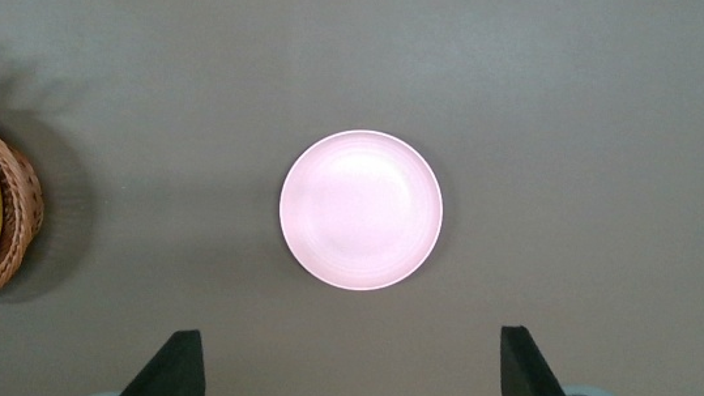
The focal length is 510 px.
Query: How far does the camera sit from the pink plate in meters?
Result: 0.630 meters
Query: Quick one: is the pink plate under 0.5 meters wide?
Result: Yes
